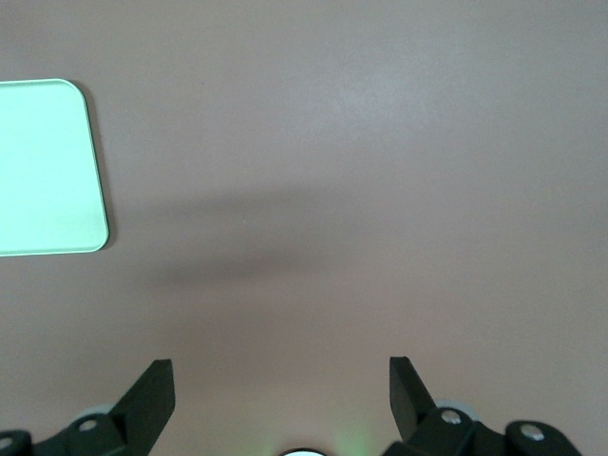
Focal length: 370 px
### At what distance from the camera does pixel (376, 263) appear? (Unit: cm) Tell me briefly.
From the viewpoint of this photo, pixel (376, 263) is 59.5 cm away.

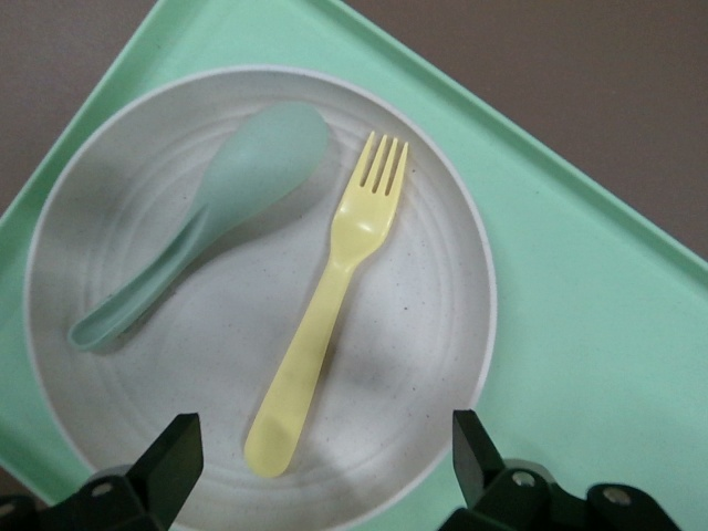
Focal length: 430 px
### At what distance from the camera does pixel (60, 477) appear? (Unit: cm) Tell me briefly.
From the viewpoint of this photo, pixel (60, 477) is 20.5 cm away.

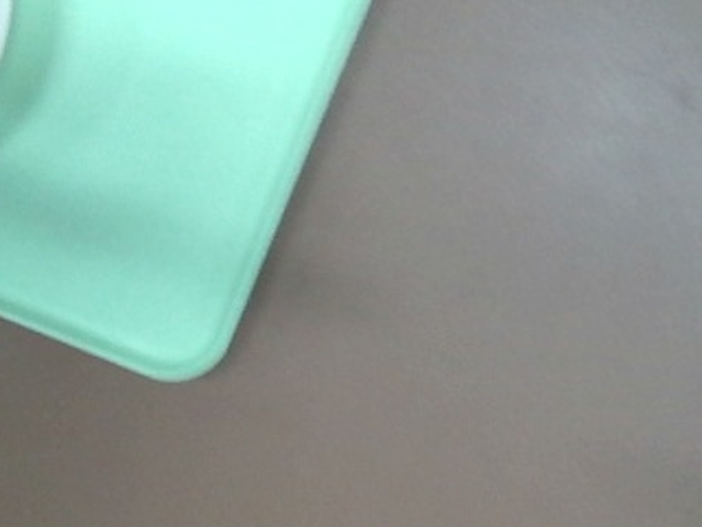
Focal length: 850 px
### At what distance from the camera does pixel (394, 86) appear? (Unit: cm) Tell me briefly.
From the viewpoint of this photo, pixel (394, 86) is 44.0 cm away.

